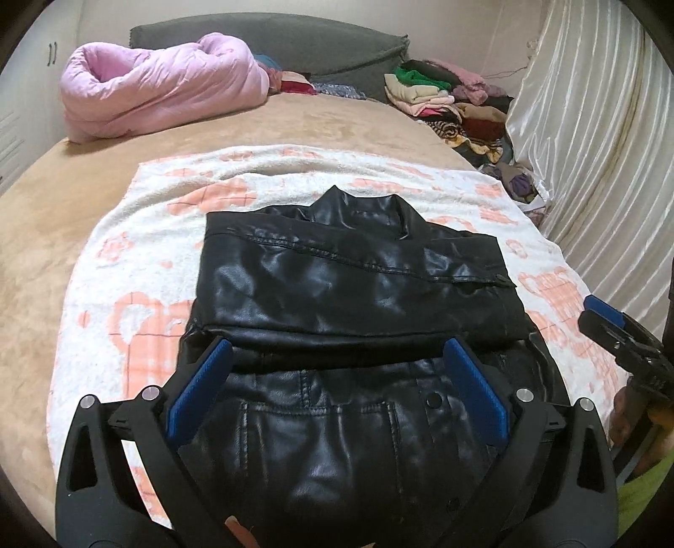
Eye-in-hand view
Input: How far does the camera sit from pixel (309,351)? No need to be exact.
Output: Approximately 22 cm
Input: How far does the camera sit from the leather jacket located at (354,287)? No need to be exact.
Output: Approximately 27 cm
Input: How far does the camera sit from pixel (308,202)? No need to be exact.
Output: Approximately 42 cm
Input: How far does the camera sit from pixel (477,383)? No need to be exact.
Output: Approximately 8 cm
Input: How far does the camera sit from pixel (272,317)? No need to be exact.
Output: Approximately 22 cm
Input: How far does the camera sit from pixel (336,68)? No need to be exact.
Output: Approximately 148 cm
